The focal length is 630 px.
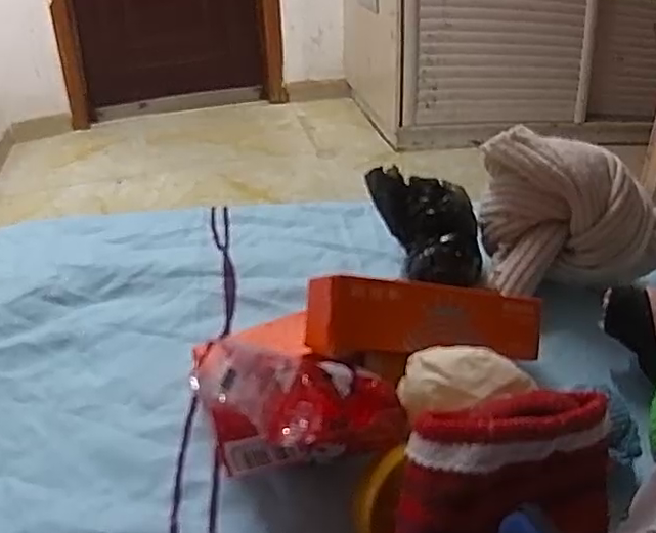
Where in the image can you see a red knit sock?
[491, 516]

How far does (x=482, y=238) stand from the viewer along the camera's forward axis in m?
0.291

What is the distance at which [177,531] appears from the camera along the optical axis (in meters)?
0.180

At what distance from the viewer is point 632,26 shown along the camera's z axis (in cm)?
217.2

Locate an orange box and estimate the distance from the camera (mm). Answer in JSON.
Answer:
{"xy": [425, 316], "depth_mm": 215}

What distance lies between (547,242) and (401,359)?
103 mm

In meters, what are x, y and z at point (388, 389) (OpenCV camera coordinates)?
(0.018, 0.036, 0.186)

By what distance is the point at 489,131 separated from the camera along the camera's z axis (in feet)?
7.384

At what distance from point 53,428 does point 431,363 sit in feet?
0.460

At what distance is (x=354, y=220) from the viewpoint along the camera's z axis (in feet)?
1.114

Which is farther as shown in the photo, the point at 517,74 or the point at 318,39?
the point at 318,39

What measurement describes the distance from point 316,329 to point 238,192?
1796 mm

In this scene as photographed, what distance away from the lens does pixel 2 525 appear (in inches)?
6.88

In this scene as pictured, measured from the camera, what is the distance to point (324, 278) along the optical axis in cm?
20.6

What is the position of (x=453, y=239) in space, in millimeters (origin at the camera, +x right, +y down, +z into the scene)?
(54, -12, 266)

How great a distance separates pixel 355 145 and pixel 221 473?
2123 millimetres

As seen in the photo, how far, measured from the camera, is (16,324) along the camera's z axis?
0.260m

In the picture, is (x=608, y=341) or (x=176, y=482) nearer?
(x=176, y=482)

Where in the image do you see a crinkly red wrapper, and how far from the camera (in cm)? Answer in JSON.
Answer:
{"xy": [297, 408], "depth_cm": 16.8}

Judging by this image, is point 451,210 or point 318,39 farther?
point 318,39
